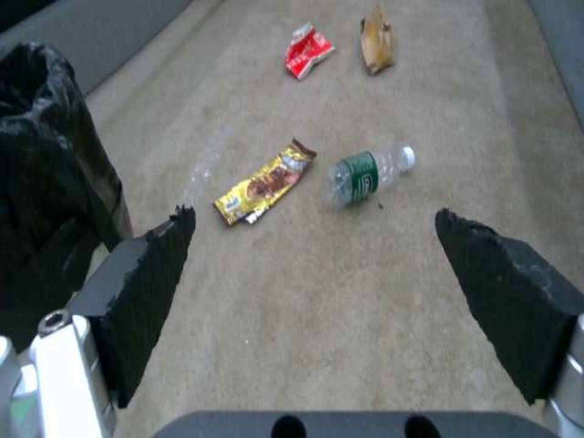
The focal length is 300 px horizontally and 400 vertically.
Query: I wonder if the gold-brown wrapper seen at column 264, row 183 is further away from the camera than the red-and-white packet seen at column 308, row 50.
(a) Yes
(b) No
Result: (b) No
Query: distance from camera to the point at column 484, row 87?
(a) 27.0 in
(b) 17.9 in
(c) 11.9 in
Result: (a) 27.0 in
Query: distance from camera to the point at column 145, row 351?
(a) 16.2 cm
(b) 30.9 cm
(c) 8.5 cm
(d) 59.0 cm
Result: (c) 8.5 cm
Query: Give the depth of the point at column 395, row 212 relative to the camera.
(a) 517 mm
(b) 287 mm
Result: (a) 517 mm
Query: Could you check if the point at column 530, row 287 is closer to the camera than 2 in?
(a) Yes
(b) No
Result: (b) No
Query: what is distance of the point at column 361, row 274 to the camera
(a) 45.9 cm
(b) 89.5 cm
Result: (a) 45.9 cm
